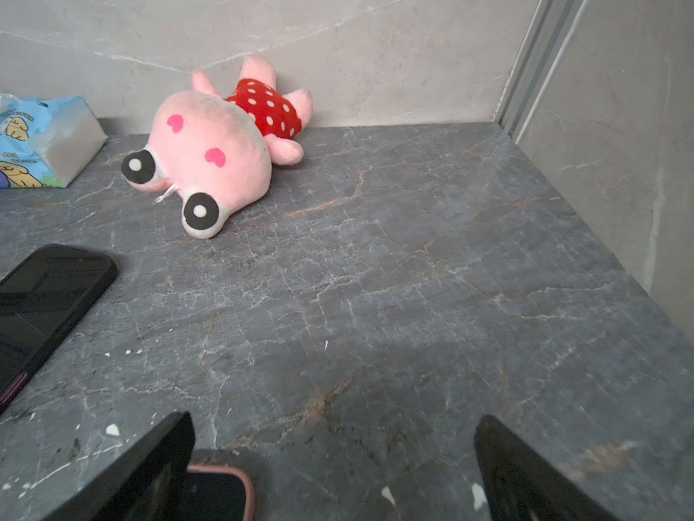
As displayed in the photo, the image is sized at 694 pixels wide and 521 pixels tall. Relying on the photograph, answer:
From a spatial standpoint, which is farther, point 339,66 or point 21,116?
point 339,66

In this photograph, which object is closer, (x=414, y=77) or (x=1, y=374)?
(x=1, y=374)

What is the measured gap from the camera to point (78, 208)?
0.915 feet

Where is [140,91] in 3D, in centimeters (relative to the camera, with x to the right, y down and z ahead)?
(-26.9, -20.6, 36.7)

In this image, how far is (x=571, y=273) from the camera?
25.4cm

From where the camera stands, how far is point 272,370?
191mm

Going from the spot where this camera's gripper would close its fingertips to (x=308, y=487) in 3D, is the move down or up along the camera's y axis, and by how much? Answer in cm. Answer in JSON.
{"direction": "down", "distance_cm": 6.3}

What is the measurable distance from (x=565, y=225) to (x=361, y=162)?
216 mm

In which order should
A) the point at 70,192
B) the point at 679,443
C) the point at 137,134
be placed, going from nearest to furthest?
the point at 679,443
the point at 70,192
the point at 137,134

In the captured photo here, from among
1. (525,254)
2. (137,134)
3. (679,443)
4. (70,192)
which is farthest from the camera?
(137,134)

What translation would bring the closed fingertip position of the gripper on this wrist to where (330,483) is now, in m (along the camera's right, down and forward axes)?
(-0.003, 0.062, 0.062)

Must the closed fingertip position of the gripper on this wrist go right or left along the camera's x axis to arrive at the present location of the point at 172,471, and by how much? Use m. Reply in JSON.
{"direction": "left", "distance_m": 0.047}

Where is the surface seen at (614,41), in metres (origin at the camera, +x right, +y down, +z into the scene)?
(0.278, -0.214, 0.320)

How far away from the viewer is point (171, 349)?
0.196 m

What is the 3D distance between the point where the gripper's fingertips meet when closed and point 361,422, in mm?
92

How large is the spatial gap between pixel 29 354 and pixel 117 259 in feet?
0.280

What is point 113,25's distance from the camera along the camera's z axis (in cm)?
31.8

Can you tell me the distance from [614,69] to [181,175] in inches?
17.44

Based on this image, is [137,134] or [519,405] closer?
[519,405]

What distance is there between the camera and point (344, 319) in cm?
21.8

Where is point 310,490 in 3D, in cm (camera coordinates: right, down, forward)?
(-2.0, 11.4, 15.4)

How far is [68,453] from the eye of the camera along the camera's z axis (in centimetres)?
15.6

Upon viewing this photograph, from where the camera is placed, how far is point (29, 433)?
16.0cm

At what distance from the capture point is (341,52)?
1.208 feet

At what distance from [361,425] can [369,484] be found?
0.027 meters

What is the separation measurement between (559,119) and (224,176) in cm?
41.5

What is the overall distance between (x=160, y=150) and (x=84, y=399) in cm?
17.5
